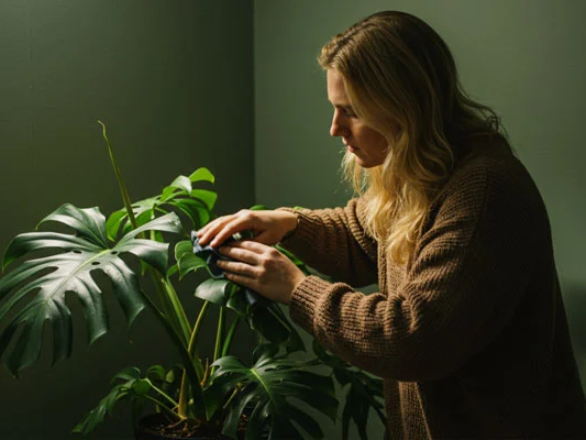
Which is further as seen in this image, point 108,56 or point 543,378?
point 108,56

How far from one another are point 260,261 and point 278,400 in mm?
316

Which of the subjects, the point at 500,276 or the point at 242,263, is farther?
the point at 242,263

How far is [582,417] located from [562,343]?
13 cm

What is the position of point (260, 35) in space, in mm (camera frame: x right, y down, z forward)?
(-111, -621, 2309)

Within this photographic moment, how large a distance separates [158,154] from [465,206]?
1.21 m

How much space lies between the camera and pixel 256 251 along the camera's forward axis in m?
1.26

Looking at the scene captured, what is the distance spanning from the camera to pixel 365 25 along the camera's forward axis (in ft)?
3.94

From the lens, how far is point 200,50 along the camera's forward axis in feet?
7.12

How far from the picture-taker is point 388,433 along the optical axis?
144 centimetres

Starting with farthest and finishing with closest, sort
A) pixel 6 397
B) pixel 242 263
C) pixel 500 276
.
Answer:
pixel 6 397 → pixel 242 263 → pixel 500 276

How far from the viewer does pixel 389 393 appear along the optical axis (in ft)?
4.57

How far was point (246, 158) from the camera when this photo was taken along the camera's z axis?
2.33 meters

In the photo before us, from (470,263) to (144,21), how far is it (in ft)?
4.51

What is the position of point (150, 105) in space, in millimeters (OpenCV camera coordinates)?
(-421, -339, 2036)

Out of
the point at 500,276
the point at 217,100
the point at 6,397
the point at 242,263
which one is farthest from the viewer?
the point at 217,100

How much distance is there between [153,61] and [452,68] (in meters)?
1.11

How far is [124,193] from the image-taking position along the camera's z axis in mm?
1454

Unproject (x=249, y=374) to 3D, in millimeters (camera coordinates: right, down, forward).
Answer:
(-91, 322, 1427)

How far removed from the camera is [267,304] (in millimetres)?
1289

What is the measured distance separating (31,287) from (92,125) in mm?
782

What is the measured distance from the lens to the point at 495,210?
3.48 ft

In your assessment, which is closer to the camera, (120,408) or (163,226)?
(163,226)
